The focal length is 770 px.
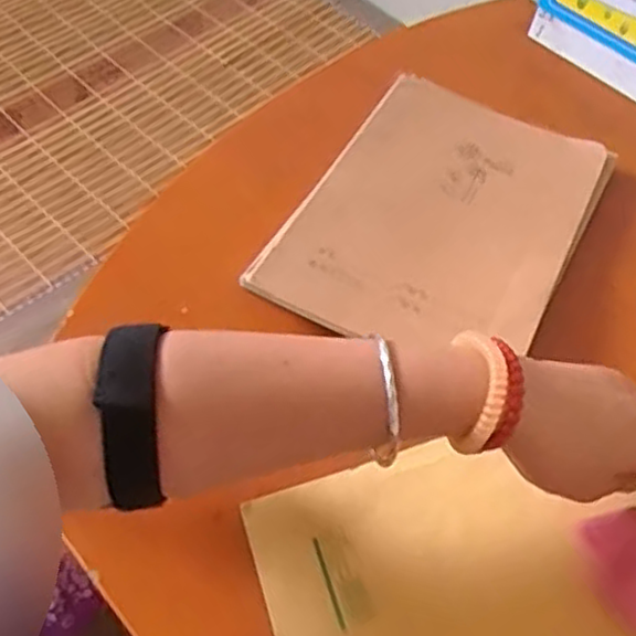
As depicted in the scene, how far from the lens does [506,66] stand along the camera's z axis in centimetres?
70.7

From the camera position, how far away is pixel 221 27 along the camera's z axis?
1.124 meters

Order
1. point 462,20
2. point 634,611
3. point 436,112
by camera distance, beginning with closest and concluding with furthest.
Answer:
point 634,611 < point 436,112 < point 462,20

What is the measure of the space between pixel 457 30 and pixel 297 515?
499 millimetres

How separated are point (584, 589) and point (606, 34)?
479 millimetres

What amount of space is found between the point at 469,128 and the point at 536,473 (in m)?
0.327

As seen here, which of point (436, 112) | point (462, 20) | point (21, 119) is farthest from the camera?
point (21, 119)

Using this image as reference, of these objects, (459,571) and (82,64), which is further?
(82,64)

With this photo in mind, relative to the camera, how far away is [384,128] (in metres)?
0.587

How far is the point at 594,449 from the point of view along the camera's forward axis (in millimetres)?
360

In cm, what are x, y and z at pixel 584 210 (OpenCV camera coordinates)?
(19.8, -8.0, 55.6)

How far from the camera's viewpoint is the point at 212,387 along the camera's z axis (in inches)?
12.98

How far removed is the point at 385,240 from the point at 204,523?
0.731ft

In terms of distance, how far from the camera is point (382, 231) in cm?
53.3

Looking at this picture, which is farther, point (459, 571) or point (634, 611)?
point (459, 571)

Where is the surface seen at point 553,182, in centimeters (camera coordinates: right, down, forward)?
(17.9, -10.3, 56.6)

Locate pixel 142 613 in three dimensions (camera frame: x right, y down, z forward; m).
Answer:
(-0.090, 0.153, 0.414)

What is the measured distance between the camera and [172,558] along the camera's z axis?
16.61 inches

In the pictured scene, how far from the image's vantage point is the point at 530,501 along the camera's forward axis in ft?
1.381

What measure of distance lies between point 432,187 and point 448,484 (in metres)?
0.228

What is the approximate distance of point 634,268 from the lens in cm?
53.6

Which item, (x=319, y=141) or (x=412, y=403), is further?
(x=319, y=141)

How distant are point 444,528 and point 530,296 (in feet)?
0.556
